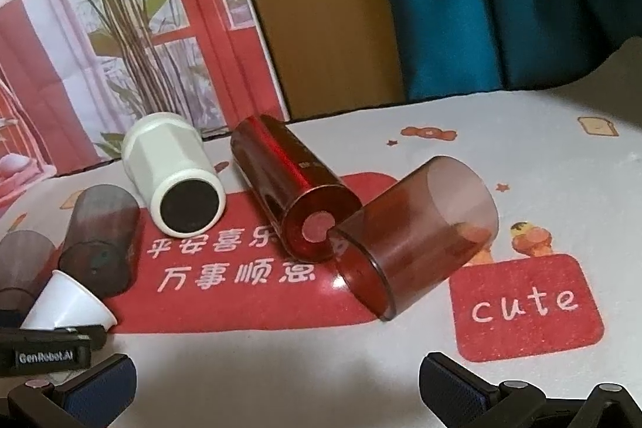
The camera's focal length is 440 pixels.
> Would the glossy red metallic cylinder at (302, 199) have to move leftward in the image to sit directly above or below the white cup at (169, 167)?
yes
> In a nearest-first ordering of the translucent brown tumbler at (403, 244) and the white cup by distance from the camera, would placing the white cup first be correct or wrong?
wrong
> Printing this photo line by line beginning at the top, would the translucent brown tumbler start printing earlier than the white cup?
no
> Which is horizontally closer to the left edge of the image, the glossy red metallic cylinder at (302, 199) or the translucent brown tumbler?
the glossy red metallic cylinder
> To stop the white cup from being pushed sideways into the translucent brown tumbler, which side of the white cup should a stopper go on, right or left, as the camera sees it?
right
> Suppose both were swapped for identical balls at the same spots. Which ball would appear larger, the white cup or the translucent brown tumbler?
the translucent brown tumbler
